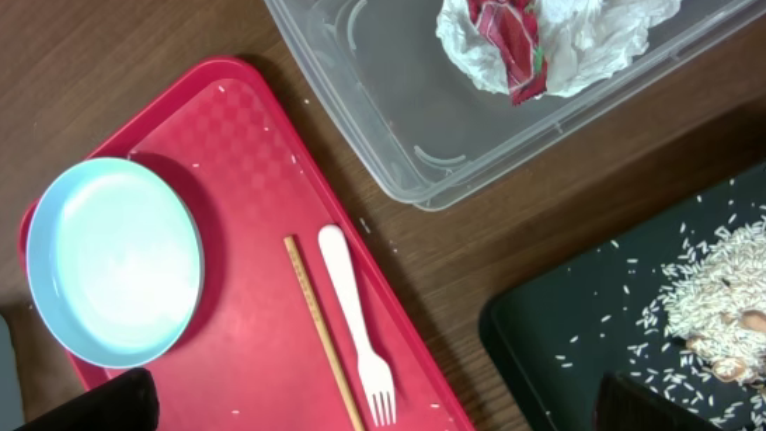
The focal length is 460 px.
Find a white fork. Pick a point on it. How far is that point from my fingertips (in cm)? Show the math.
Where the fingertips would meet: at (373, 391), depth ~ 9.5 cm
White fork: at (376, 379), depth ~ 35.7 cm
Forward = object depth - fingertip depth = 35.7 - 9.5 = 26.2 cm
Right of the fingertips ~ 0.2 cm
Down from the fingertips ~ 8.7 cm
Distance = sqrt(forward**2 + right**2 + down**2) = sqrt(26.2**2 + 0.2**2 + 8.7**2) = 27.6 cm
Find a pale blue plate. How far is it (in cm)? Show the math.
Position in the image: (115, 266)
Edge pixels: (115, 159), (115, 367)
Span in pixels = 367 - 159 = 208 px
Physical span ~ 18.5 cm
Depth = focal length * physical span / span in pixels = 460 * 18.5 / 208 = 40.9 cm
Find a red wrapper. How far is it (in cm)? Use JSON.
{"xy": [516, 31], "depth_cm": 28.9}
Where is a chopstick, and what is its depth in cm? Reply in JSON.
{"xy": [289, 239], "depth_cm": 37.2}
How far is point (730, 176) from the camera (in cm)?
29.9
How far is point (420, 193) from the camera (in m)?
0.348
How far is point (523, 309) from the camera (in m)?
0.335
